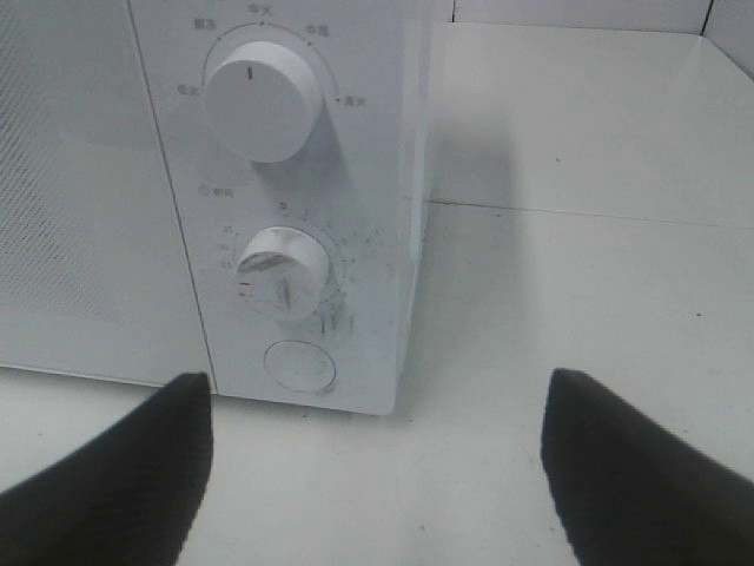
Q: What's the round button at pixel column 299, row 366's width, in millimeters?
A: 35
